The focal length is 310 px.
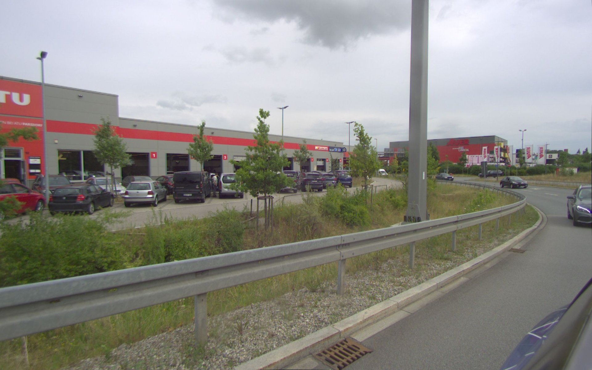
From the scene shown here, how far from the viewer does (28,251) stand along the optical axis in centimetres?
750

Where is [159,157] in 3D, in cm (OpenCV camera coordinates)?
(-1546, -272, 3568)

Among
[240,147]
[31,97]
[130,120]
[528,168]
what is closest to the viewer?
[31,97]

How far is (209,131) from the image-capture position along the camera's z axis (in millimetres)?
40617

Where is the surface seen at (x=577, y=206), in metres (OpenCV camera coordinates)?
(10.78, 0.92, 11.57)

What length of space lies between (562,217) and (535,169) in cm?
7165

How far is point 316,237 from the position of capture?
1622 cm

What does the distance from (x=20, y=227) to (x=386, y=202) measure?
20.2 meters

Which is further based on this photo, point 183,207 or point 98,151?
point 98,151

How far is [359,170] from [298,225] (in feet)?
25.3

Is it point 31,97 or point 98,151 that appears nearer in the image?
point 98,151

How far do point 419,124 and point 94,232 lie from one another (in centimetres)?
994

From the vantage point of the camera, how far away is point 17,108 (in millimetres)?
25551

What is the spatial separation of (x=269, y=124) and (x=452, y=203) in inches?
977

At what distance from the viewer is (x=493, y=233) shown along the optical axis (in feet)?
29.3

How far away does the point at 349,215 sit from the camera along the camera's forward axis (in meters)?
18.7

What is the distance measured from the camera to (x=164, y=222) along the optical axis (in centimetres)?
1245

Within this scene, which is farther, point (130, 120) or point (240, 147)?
point (240, 147)

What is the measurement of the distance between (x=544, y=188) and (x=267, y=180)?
35566 millimetres

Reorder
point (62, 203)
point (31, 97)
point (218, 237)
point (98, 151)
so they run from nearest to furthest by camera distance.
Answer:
point (218, 237) < point (62, 203) < point (98, 151) < point (31, 97)

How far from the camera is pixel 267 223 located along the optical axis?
572 inches

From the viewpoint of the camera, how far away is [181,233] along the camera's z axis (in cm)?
1026

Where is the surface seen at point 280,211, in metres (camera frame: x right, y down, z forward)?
(-0.62, 1.53, 16.15)
